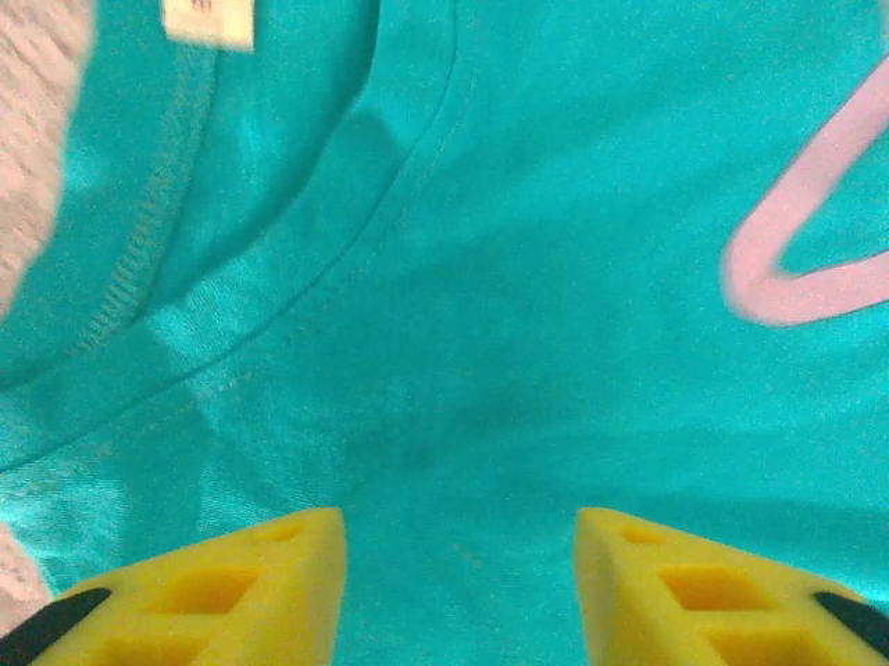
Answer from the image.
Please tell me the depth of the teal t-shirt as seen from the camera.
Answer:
Roughly 4.7 inches
